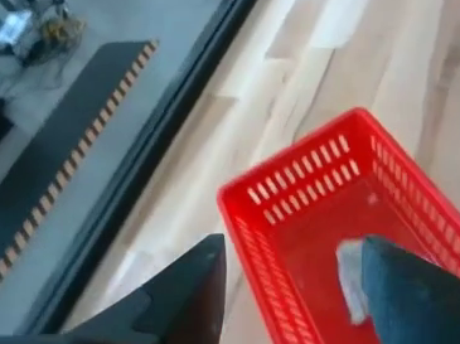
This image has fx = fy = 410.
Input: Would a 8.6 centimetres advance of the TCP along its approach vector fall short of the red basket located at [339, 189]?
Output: Yes.
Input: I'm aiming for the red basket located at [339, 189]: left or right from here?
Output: Right.
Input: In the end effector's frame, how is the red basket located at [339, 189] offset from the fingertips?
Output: Right 4.8 centimetres, then down 5.1 centimetres, then forward 17.9 centimetres.
